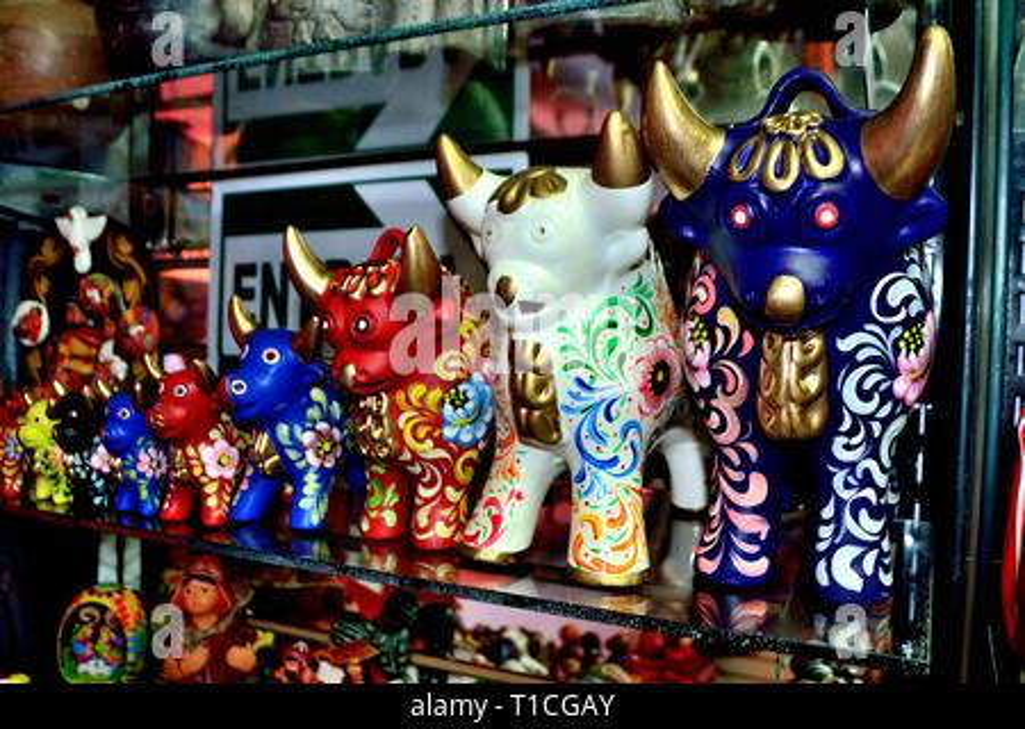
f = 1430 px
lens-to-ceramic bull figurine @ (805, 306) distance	69.2cm.
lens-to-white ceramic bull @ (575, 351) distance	78.9cm.
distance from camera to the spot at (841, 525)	74.1cm.
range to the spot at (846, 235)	69.4cm.
